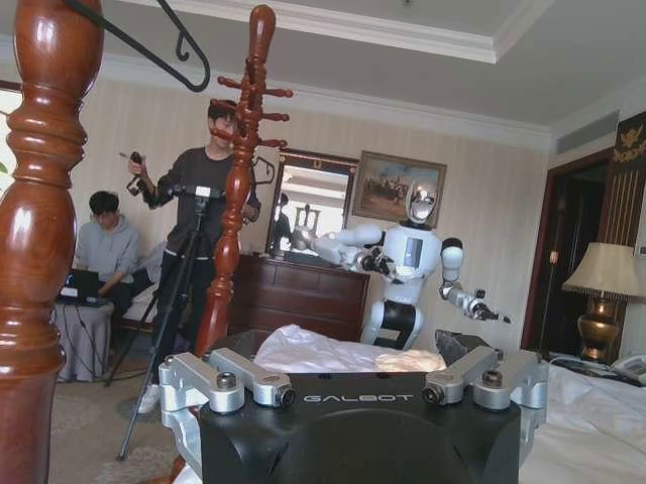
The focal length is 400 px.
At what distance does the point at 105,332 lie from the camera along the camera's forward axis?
98.03 inches

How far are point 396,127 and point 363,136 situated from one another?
32.0 cm

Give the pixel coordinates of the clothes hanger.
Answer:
(141,45)

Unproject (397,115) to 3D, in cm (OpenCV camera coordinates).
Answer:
(68.3, -125.2, 376.6)

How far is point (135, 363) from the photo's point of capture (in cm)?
280.9

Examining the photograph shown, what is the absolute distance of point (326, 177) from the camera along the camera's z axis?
3.690 metres

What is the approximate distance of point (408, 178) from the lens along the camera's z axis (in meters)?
3.751

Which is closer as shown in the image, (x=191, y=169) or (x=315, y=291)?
(x=191, y=169)

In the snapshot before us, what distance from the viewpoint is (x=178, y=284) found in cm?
207.7

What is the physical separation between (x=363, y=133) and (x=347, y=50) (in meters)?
0.931

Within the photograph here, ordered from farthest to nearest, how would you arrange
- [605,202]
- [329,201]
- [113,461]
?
1. [329,201]
2. [605,202]
3. [113,461]

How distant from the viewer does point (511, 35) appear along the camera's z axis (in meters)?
2.520

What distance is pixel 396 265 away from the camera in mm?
1914

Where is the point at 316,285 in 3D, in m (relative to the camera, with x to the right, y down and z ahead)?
(-0.071, 0.314, 3.236)

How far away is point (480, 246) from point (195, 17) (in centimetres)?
305.1

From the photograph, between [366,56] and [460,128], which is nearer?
[366,56]

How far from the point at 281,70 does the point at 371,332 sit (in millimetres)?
2484

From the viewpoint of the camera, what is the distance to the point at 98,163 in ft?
12.208
